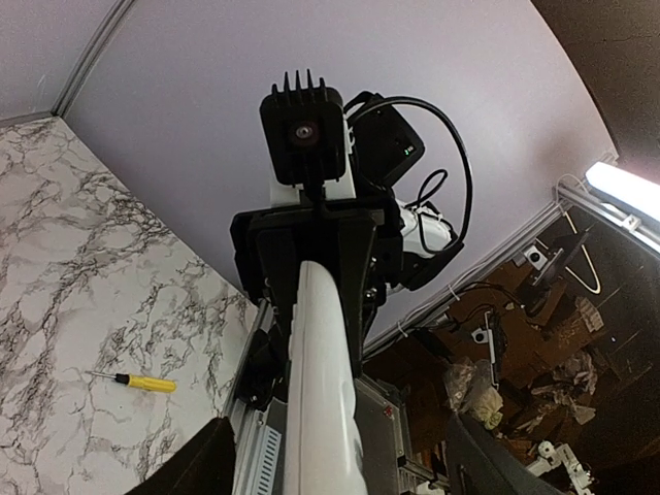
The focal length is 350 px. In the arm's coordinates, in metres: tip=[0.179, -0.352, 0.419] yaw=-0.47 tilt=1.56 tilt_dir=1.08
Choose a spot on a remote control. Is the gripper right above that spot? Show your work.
Remote control: pixel (322, 382)
Where the gripper would land: below the image
Offset right in the image ≈ -0.012 m
Offset up in the image ≈ 0.011 m
Image right, in the arm's axes = (cos(yaw), sin(yaw)) = (cos(-0.47), sin(-0.47)) = (0.892, -0.453)
Image up, in the arm's axes = (-sin(yaw), cos(yaw)) = (0.453, 0.892)
Move = offset right × image right + offset up × image up = -0.012 × (0.892, -0.453) + 0.011 × (0.453, 0.892) = (-0.006, 0.015) m
Goal = tip + move = (0.179, -0.352) + (-0.006, 0.015) = (0.173, -0.337) m
Distance to move = √((-0.006)² + 0.015²) = 0.016 m
Lined up (within 0.02 m)? 0.016 < 0.02, so yes
